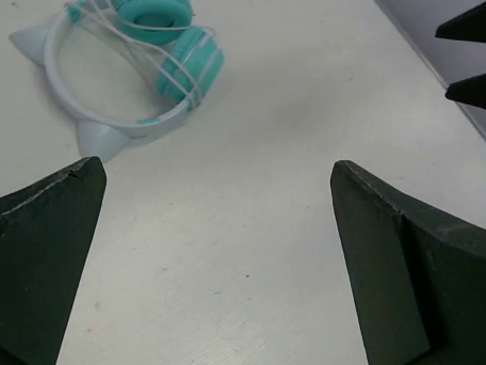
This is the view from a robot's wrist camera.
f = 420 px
How far in front of the tool tip does the pale triangular ear near (29, 40) sit along the tool axis, ignoring sideways offset? I need it in centimetres.
Along where the gripper points, the separation between its tips and the pale triangular ear near (29, 40) is 26.6 centimetres.
lateral offset of the pale triangular ear near (29, 40) from the gripper fingers? I need it in centimetres.
The lateral offset of the pale triangular ear near (29, 40) from the gripper fingertips is 21.2 centimetres to the left.
